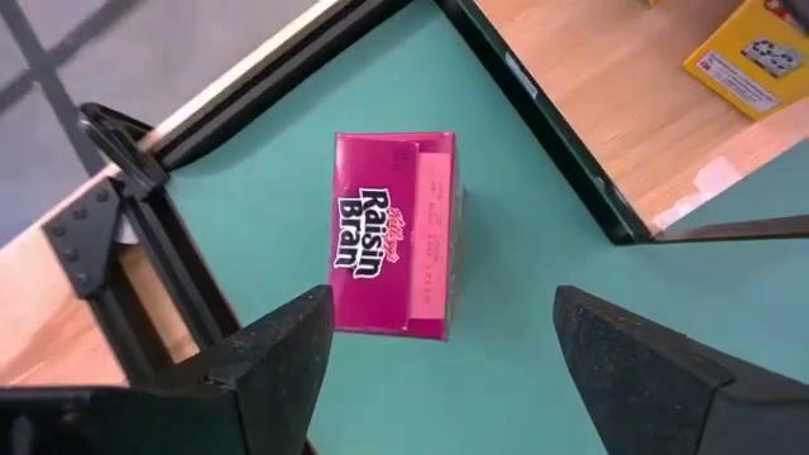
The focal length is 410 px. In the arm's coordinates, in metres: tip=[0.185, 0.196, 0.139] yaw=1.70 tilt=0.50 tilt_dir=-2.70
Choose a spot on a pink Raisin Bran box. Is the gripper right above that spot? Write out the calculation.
Pink Raisin Bran box: at (393, 236)
Going straight down, the gripper lands at: (451, 299)
Error right in the picture ≈ -0.019 m
Error up in the picture ≈ 0.021 m
Picture right, in the arm's axes = (cos(yaw), sin(yaw)) = (cos(1.70), sin(1.70)) = (-0.129, 0.992)
Picture up, in the arm's axes = (-sin(yaw), cos(yaw)) = (-0.992, -0.129)
Move = error right × picture right + error up × picture up = -0.019 × (-0.129, 0.992) + 0.021 × (-0.992, -0.129) = (-0.018, -0.022) m
Target = tip + move = (0.185, 0.196) + (-0.018, -0.022) = (0.167, 0.174) m
Distance to move = √((-0.018)² + (-0.022)²) = 0.028 m
Lined up (within 0.02 m)? 0.028 ≥ 0.02, so no
